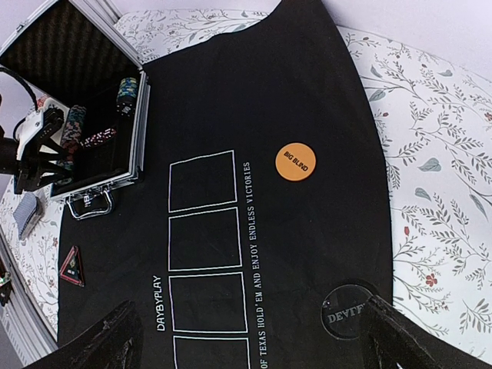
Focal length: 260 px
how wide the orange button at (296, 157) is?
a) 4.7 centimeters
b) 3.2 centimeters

a

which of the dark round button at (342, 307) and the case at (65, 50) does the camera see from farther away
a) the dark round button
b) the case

b

